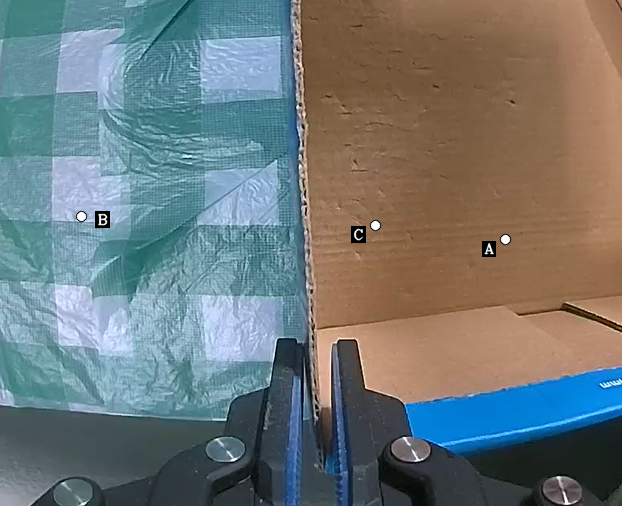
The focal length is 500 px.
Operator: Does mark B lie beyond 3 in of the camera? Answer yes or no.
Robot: Yes.
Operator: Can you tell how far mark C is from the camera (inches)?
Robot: 8.3
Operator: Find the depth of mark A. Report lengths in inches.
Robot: 8.5
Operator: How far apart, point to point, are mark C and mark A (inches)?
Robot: 2.4
